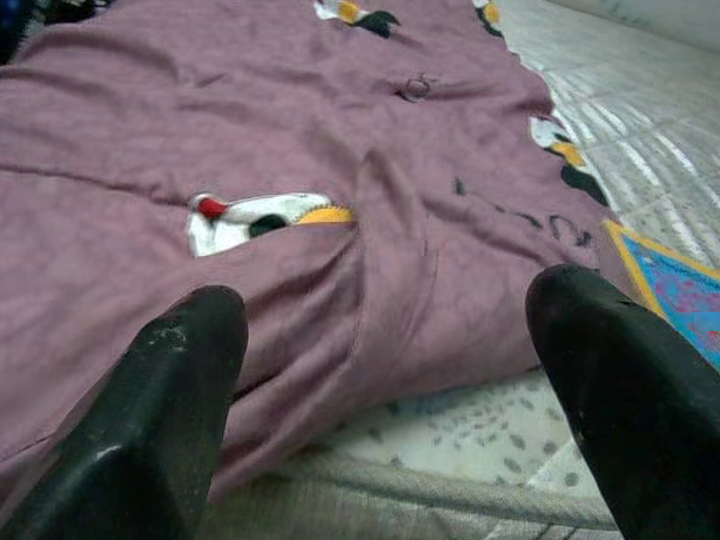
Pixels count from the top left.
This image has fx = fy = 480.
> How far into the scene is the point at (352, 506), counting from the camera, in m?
approx. 0.186m
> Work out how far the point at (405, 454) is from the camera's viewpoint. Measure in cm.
approx. 20.2cm
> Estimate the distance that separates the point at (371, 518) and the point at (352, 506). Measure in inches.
approx. 0.4in
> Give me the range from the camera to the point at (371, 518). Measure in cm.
approx. 18.9cm
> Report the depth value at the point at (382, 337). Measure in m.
approx. 0.162m
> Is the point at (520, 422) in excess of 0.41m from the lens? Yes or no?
no
